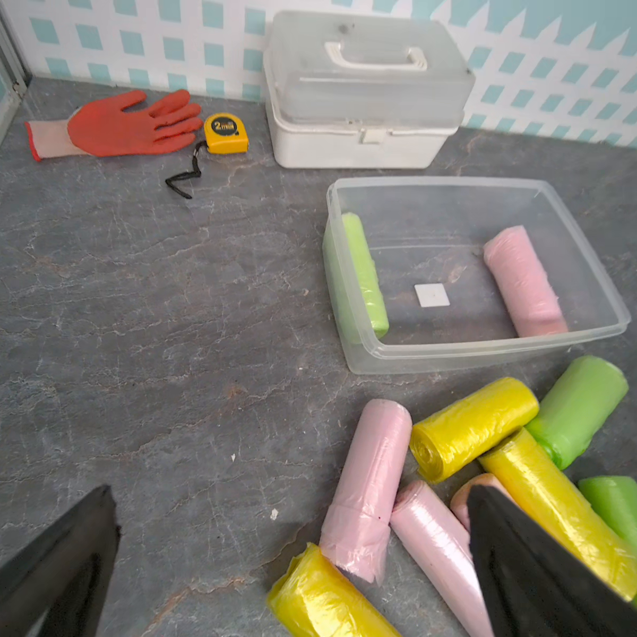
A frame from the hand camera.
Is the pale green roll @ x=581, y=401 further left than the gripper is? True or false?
False
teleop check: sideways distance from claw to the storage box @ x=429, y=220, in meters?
Right: 0.183 m
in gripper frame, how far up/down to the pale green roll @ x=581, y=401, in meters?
Down: 0.161 m
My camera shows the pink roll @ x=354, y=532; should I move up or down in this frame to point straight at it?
Down
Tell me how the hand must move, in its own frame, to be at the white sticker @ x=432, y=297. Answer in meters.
Right: 0.184 m / down: 0.103 m / forward: 0.345 m
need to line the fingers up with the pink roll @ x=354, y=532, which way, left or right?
Right
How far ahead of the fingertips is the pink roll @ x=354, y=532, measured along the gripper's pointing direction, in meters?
0.112 m
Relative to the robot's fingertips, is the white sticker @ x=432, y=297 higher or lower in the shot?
Higher
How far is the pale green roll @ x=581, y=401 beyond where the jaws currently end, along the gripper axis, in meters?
0.229 m
